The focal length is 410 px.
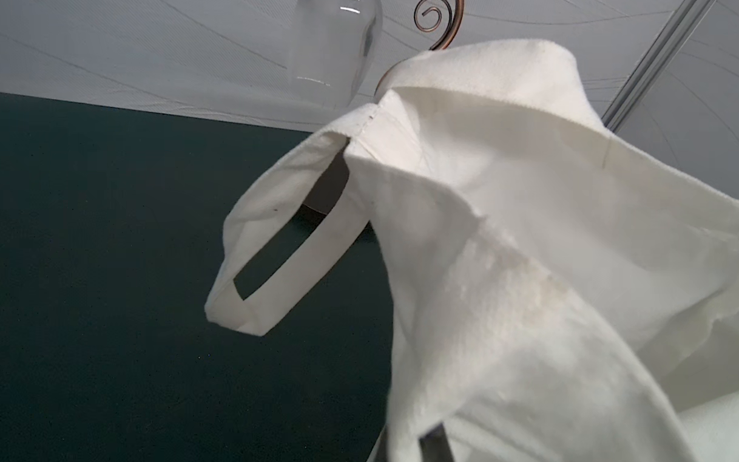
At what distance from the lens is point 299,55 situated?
0.329 m

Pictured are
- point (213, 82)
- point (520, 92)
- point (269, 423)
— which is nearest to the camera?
point (520, 92)

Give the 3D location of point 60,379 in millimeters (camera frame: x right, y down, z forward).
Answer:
(-207, 94, 305)

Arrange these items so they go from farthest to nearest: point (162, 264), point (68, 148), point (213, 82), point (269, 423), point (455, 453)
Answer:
point (213, 82) → point (68, 148) → point (162, 264) → point (269, 423) → point (455, 453)

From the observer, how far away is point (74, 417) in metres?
0.292

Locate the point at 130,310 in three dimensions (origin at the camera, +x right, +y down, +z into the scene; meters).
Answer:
(-0.189, 0.059, 0.351)

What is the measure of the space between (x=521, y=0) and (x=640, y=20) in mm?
250

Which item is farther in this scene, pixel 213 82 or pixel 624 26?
pixel 624 26

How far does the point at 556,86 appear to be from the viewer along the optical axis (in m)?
0.138

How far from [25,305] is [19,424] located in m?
0.087

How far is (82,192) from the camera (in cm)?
41.9

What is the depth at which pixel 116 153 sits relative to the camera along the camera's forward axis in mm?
467

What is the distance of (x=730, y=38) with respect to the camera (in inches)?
23.37

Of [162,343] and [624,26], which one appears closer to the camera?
[162,343]

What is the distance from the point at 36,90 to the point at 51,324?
1.006ft

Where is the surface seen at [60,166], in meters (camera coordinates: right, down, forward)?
(-0.299, -0.060, 0.433)

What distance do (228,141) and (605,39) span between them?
24.32 inches

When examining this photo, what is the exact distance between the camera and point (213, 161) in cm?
50.1

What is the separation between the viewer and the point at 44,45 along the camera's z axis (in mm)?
468

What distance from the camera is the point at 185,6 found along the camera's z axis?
0.472m

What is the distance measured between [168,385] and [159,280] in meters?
0.094

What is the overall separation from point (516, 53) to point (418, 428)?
0.393ft

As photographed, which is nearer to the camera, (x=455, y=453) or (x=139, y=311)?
(x=455, y=453)
